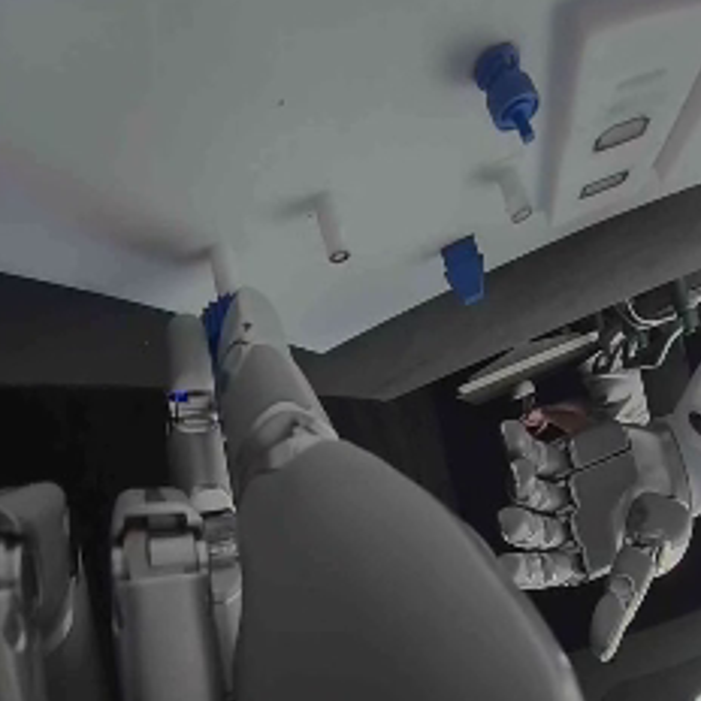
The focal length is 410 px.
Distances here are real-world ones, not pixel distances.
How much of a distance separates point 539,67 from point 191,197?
0.11 meters

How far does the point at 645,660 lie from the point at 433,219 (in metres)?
3.34

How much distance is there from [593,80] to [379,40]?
6.9 cm

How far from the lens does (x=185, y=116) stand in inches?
3.63

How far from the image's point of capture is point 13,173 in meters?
0.08

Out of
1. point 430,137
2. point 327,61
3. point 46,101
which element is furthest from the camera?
point 430,137

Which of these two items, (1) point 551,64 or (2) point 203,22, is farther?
(1) point 551,64

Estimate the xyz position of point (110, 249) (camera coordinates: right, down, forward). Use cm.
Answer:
(-7.8, -3.0, 12.1)

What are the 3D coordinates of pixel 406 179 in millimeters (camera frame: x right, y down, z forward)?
(21, -52, 151)

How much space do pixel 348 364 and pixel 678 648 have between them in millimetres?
3311

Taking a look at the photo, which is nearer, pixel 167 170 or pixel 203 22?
pixel 203 22

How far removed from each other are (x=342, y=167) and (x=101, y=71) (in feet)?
0.26

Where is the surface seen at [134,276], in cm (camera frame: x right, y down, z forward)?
(-7.9, -2.5, 14.0)

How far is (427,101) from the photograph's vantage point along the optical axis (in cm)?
11.7

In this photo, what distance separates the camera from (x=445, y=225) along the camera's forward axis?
0.20m

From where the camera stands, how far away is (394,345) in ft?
1.29

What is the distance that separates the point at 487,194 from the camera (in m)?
0.18

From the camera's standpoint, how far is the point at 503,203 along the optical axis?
0.19 meters

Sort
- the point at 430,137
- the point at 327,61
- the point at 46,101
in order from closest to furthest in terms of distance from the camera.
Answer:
the point at 46,101, the point at 327,61, the point at 430,137

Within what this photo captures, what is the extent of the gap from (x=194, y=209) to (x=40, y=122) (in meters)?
0.06

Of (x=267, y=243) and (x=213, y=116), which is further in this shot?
(x=267, y=243)

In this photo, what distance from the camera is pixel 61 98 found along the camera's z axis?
7.1 cm

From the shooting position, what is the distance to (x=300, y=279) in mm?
196
